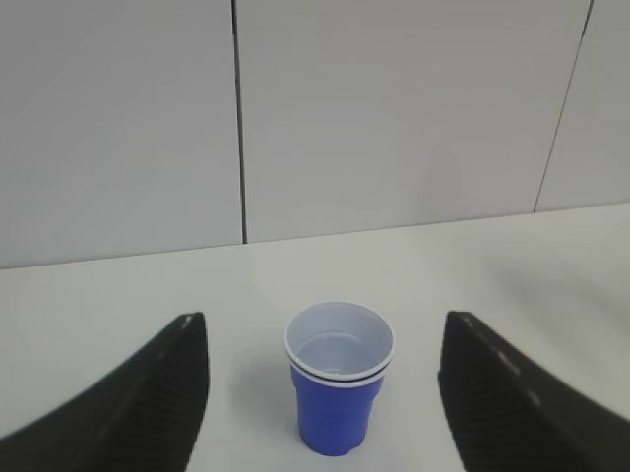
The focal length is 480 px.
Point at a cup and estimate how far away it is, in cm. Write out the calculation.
Location: (338, 389)
Opposite edges: (291, 379), (383, 379)
Size in pixels = 383 - 291 = 92 px
Actual size ~ 5.7 cm
Depth = focal length * actual size / size in pixels = 480 * 5.7 / 92 = 29.7 cm
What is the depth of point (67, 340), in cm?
41.7
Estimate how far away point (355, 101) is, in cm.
51.8
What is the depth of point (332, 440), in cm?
32.5
